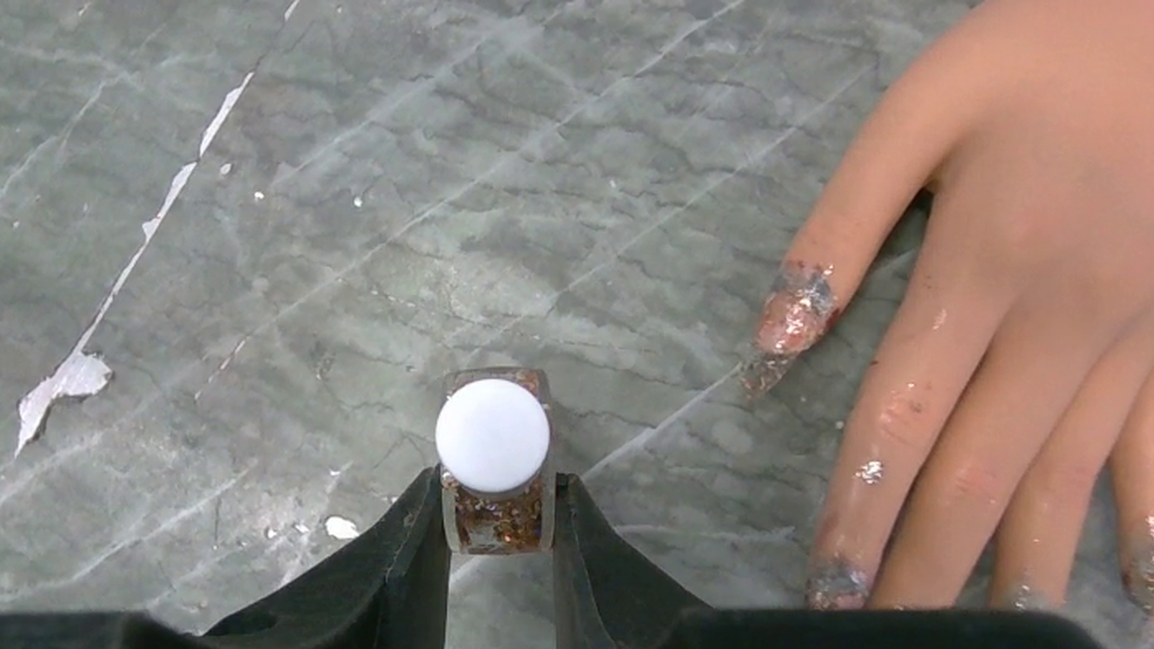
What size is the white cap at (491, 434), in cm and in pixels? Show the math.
Actual span ≈ 1.5 cm
Opposite edges: (452, 395), (533, 476)
Span in the image = √((533 - 452)² + (476 - 395)²) = 115 px
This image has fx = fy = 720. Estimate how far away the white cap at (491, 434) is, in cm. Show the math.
Distance = focal length · actual span / span in the image = 720 · 1.5 / 115 = 9.4 cm
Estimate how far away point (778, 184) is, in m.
0.17
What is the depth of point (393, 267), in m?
0.18
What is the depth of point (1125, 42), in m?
0.14
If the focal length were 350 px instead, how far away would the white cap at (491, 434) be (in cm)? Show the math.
Distance = focal length · actual span / span in the image = 350 · 1.5 / 115 = 4.6 cm
